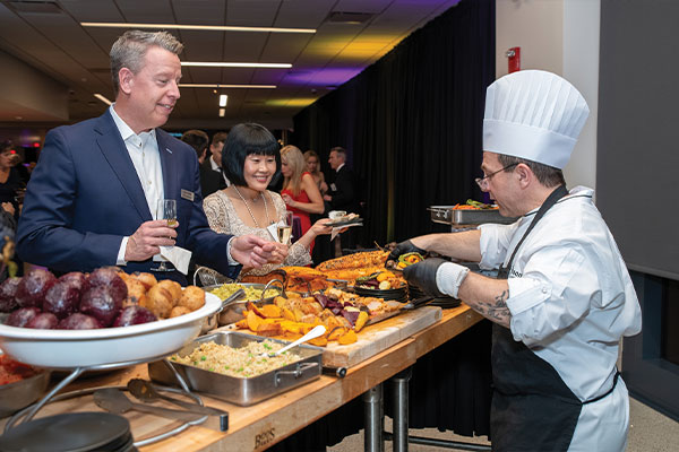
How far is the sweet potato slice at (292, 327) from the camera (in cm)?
173.4
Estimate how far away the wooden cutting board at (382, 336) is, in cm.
185.5
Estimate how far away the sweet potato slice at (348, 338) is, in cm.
172.0
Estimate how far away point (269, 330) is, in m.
1.691
